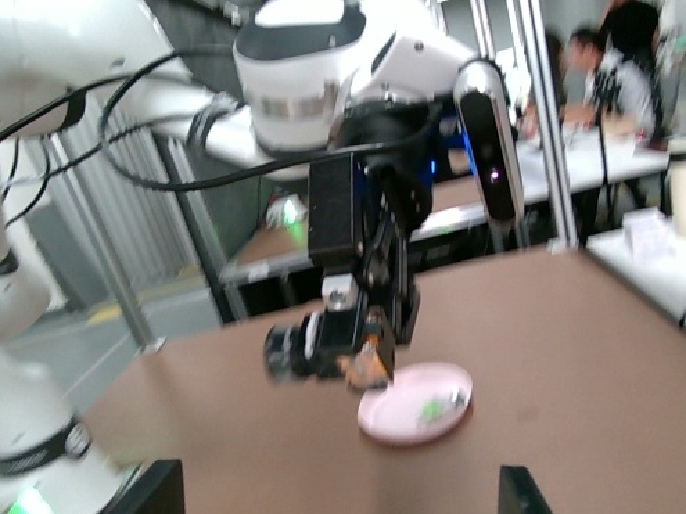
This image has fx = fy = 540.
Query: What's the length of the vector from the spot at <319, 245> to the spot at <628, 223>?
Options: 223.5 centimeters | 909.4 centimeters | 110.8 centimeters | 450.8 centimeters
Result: 110.8 centimeters
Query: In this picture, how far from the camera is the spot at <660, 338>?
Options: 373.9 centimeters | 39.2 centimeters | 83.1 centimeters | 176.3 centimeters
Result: 83.1 centimeters
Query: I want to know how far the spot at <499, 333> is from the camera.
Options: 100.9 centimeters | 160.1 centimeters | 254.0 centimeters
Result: 100.9 centimeters
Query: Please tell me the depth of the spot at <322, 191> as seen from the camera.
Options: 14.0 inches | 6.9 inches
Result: 14.0 inches
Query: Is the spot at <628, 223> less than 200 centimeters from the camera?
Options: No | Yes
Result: Yes
